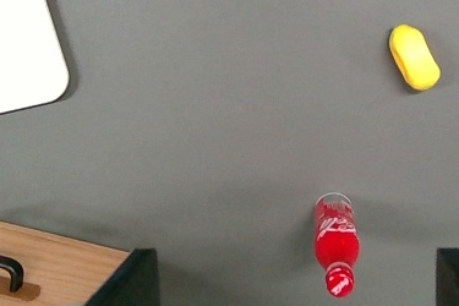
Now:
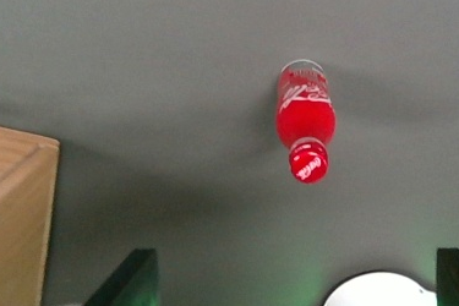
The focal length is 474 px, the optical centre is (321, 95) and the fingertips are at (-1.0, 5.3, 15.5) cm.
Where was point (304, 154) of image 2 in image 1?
[336, 275]
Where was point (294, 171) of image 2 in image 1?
[329, 288]
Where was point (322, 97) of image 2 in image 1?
[349, 227]
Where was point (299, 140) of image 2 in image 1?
[332, 264]
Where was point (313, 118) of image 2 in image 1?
[343, 246]
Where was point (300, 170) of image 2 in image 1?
[333, 287]
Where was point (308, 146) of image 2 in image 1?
[339, 269]
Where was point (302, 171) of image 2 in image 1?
[335, 288]
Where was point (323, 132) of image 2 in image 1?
[350, 257]
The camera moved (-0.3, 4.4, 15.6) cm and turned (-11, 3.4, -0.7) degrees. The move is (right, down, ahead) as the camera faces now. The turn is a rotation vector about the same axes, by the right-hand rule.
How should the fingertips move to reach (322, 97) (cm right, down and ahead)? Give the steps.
Same point in image 1: (349, 227)
Lens distortion: small
Corrected for the turn = (349, 227) rotated by (11, -3.4, 0.7) degrees = (319, 133)
Disparity in y = 133 - 97 = 36 px
Pixels from centre = 133 - 95 = 38 px
Depth = (focal length * move down - pixels from centre * move ahead) / disparity = (474 * 4.4 - 38 * 15.6) / 36 = (2085.6 - 592.8) / 36 = 1492.8 / 36 = 41.5 cm
Right of the camera = (x - centre x) * depth / focal length = (322 - 321) * 41.5 / 474 = 0.1 cm
Down from the camera = (y - centre y) * depth / focal length = (97 - 95) * 41.5 / 474 = 0.2 cm
From the fingertips = (right, down, depth) - fingertips = (0.1, 0.2, 41.5) - (-1.0, 5.3, 15.5) = (1.1, -5.1, 26.0) cm
Would the fingertips close on that exact spot? no
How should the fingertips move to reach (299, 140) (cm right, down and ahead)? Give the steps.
Same point in image 1: (332, 264)
Lens distortion: small
Corrected for the turn = (332, 264) rotated by (11, -3.4, 0.7) degrees = (302, 167)
Disparity in y = 167 - 140 = 27 px
Pixels from centre = 167 - 95 = 72 px
Depth = (focal length * move down - pixels from centre * move ahead) / disparity = (474 * 4.4 - 72 * 15.6) / 27 = (2085.6 - 1123.2) / 27 = 962.4 / 27 = 35.6 cm
Right of the camera = (x - centre x) * depth / focal length = (299 - 321) * 35.6 / 474 = -1.7 cm
Down from the camera = (y - centre y) * depth / focal length = (140 - 95) * 35.6 / 474 = 3.4 cm
From the fingertips = (right, down, depth) - fingertips = (-1.7, 3.4, 35.6) - (-1.0, 5.3, 15.5) = (-0.7, -1.9, 20.1) cm
Would the fingertips close on that exact spot? no
